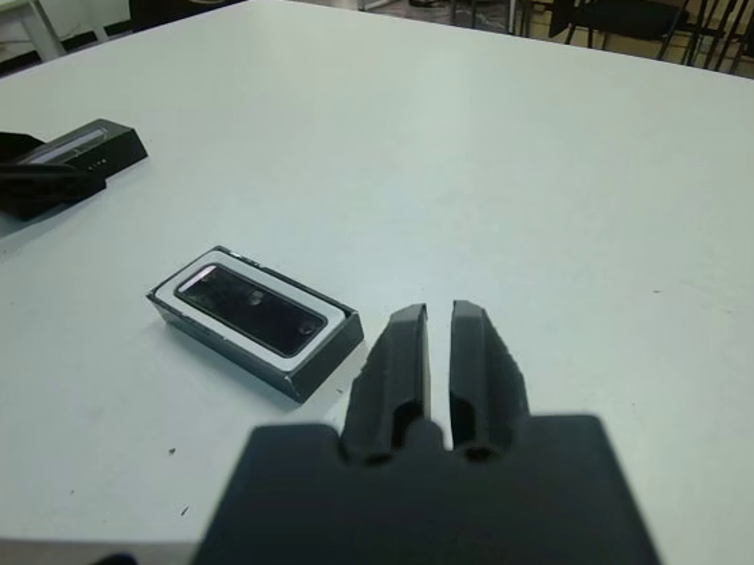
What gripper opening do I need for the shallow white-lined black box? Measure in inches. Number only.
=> 2.1
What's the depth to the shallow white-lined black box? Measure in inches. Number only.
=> 8.1
